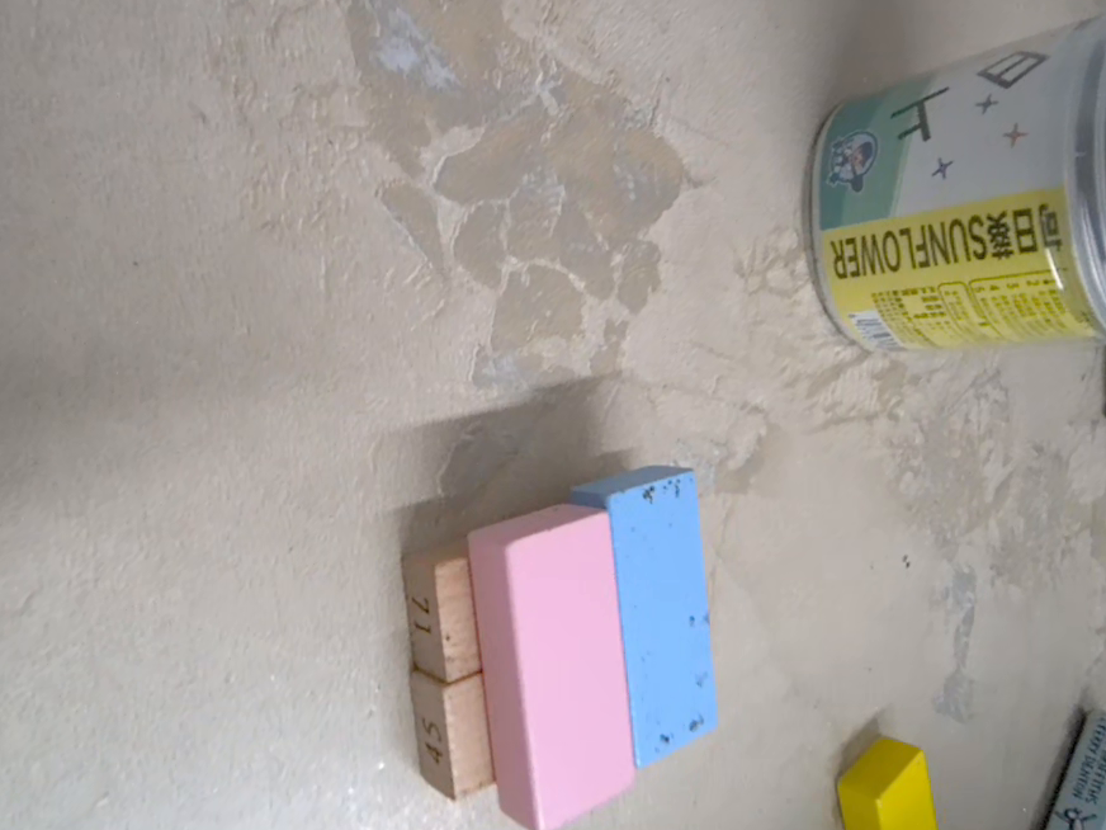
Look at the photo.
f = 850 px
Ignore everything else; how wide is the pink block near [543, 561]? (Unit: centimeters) Looks like 3.2 cm.
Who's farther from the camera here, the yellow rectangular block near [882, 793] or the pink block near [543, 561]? Probably the yellow rectangular block.
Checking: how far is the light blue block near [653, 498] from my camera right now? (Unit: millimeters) I'd say 197 mm.
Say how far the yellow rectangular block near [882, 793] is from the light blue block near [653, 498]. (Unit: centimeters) About 15.9 cm.
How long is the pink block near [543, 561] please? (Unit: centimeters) I make the pink block near [543, 561] about 6.3 cm.
